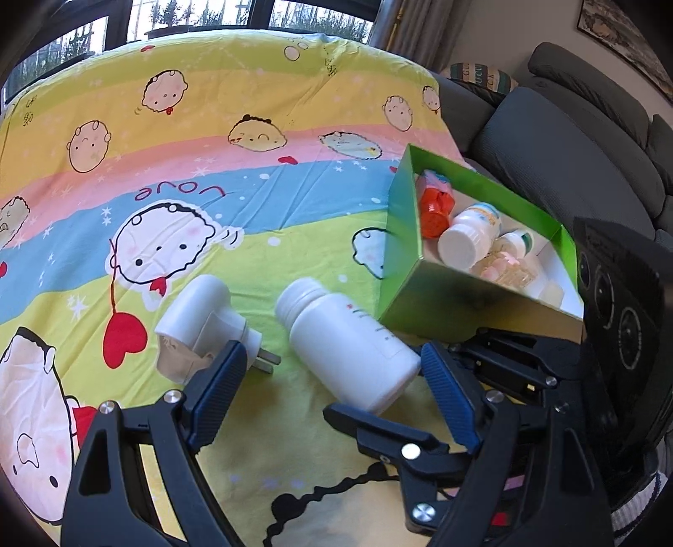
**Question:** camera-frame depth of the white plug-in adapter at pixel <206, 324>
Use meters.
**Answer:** 0.110 m.

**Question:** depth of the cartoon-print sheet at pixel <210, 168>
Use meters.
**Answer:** 0.270 m.

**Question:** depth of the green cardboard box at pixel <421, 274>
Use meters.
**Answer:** 0.137 m.

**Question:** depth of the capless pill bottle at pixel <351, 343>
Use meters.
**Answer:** 0.119 m.

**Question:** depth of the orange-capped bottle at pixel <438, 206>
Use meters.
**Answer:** 0.236 m.

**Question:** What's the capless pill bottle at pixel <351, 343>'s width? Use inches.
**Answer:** roughly 1.7 in

